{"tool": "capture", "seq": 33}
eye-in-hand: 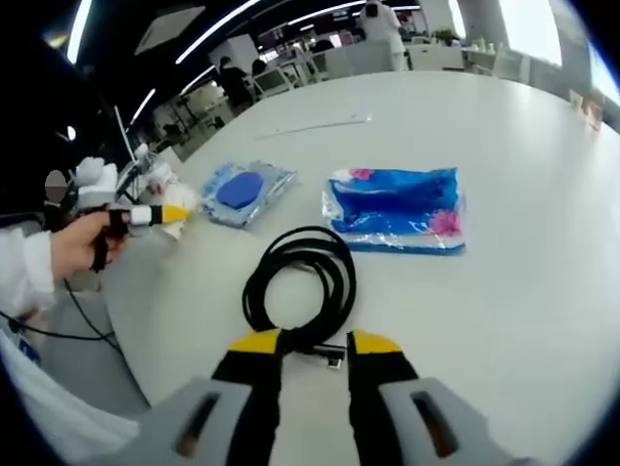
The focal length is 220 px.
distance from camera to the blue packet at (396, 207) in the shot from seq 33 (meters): 0.19
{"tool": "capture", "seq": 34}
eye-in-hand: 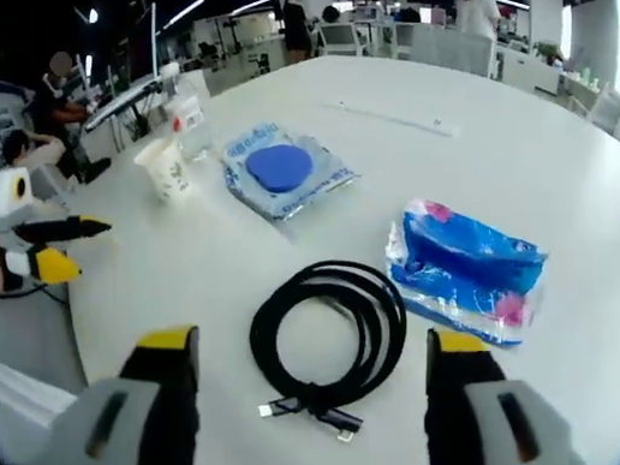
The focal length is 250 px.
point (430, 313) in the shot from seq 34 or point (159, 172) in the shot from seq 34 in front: point (430, 313) in the shot from seq 34
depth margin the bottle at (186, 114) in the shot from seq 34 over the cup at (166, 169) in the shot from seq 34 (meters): 0.05
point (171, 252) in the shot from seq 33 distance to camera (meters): 0.33
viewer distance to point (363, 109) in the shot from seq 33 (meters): 0.43
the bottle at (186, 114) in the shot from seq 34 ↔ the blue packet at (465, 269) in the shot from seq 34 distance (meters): 0.42
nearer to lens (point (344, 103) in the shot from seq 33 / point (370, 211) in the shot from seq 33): point (370, 211) in the shot from seq 33
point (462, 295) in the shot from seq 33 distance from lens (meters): 0.13
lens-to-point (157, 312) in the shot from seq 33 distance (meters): 0.24
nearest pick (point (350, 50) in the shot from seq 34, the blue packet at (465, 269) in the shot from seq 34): blue packet at (465, 269) in the shot from seq 34
